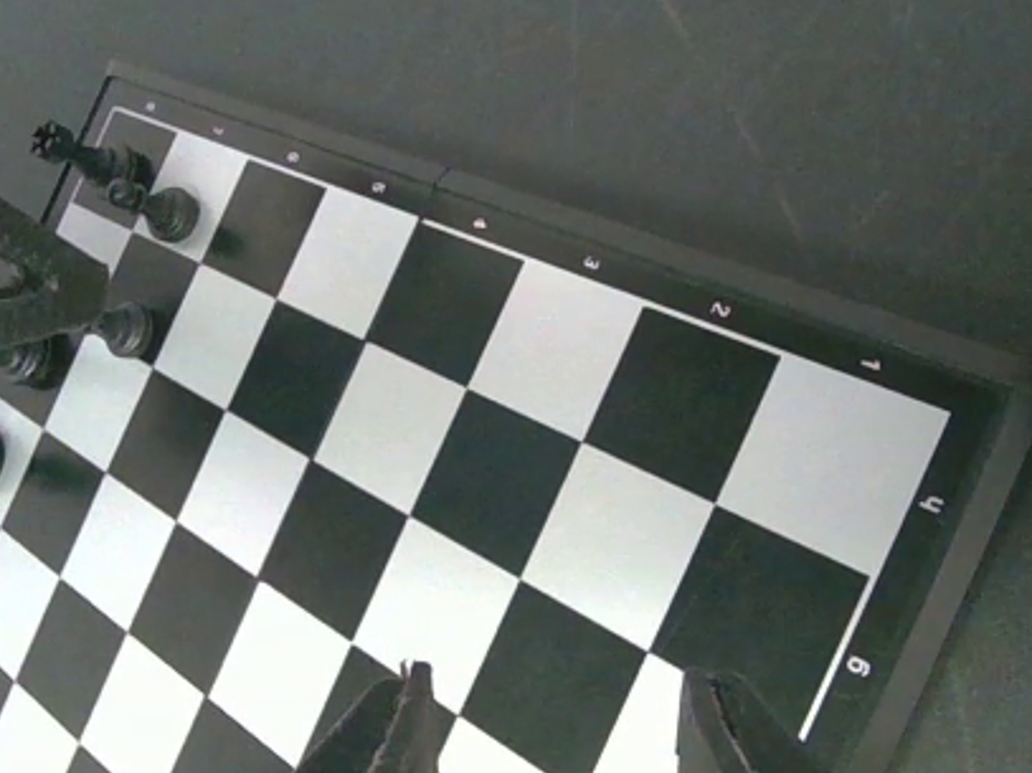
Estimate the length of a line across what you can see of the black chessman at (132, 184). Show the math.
True size ~ 4.9 cm
Opposite edges: (45, 125), (194, 227)
Size in the image = sqrt((194 - 45)**2 + (227 - 125)**2) = 181 px
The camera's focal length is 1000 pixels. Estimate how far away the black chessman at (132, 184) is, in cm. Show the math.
Depth = focal length * true size / size in the image = 1000 * 4.9 / 181 = 27.1 cm
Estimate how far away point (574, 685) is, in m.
0.197
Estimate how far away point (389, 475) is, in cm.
22.8
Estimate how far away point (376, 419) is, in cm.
23.2
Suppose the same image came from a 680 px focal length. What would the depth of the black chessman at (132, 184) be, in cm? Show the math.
Depth = focal length * true size / size in the image = 680 * 4.9 / 181 = 18.4 cm
